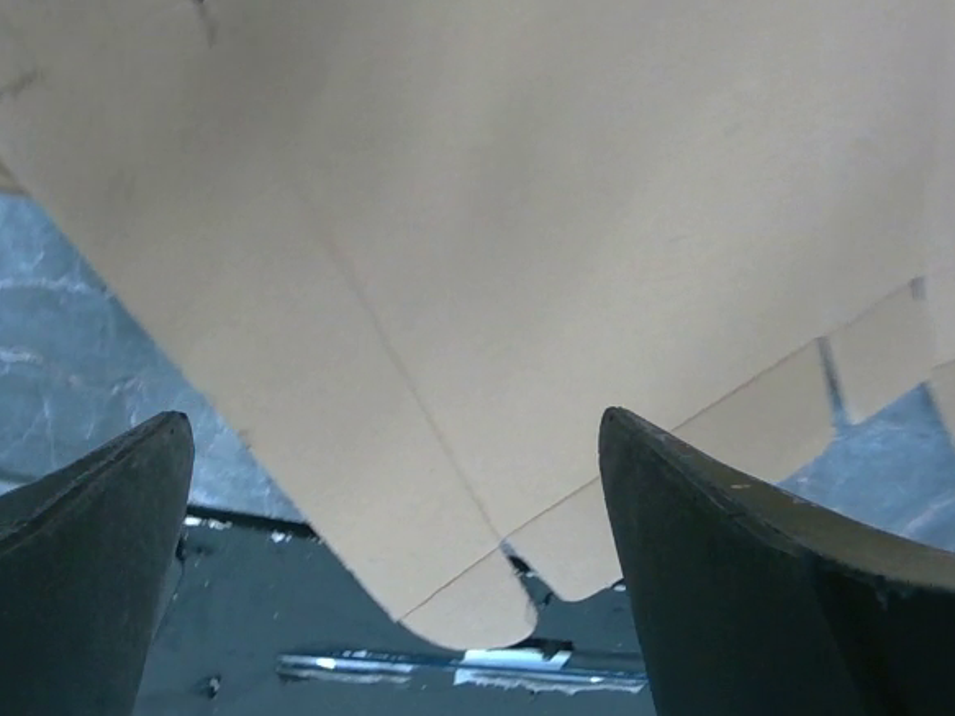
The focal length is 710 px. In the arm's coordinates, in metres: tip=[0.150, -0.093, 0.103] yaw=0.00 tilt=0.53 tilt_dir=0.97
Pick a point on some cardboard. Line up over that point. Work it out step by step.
Cardboard: at (484, 190)
Going straight down, the gripper lands at: (299, 269)
Offset right in the picture ≈ 0.067 m
Offset up in the picture ≈ 0.021 m
Picture right, in the arm's axes = (cos(yaw), sin(yaw)) = (cos(0.00), sin(0.00)) = (1.000, 0.000)
Picture up, in the arm's axes = (-sin(yaw), cos(yaw)) = (0.000, 1.000)
Move = offset right * picture right + offset up * picture up = 0.067 * (1.000, 0.000) + 0.021 * (0.000, 1.000) = (0.067, 0.021) m
Target = tip + move = (0.150, -0.093) + (0.067, 0.021) = (0.217, -0.072) m
Distance to move = sqrt(0.067^2 + 0.021^2) = 0.070 m
Lined up already (within 0.02 m)? 0.070 >= 0.02, so no
